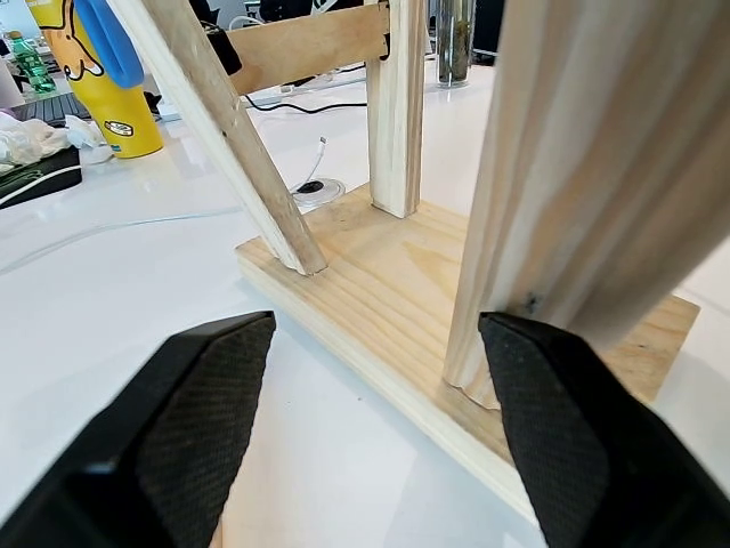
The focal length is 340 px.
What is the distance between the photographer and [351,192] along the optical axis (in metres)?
0.289

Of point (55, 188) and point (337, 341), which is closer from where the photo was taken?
point (337, 341)

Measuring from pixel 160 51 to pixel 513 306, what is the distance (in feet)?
0.524

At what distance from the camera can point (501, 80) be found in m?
0.066

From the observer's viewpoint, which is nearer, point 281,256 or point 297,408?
point 297,408

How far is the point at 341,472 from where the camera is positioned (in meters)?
0.151

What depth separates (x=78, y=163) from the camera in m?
0.487

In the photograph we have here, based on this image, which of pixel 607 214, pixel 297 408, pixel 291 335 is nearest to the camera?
pixel 607 214

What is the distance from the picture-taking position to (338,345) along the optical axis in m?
0.185

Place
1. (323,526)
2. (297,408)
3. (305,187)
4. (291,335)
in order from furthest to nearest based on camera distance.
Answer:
(305,187) > (291,335) > (297,408) > (323,526)

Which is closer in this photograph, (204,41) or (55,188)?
(204,41)

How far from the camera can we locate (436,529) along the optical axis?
5.24 inches

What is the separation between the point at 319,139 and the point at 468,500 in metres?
0.459

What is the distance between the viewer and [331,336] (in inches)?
7.30

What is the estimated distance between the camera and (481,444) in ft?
0.430

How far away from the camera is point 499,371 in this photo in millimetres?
84

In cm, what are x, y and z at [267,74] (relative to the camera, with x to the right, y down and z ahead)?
(-5.2, -11.0, 17.0)

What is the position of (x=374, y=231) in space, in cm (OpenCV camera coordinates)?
(0.2, -4.8, 24.3)

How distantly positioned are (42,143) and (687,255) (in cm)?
75.7

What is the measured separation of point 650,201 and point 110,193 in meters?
0.496

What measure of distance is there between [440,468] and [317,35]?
0.215 m

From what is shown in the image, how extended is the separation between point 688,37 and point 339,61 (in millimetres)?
177

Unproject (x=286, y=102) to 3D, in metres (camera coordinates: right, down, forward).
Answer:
(-0.158, -0.364, 0.641)
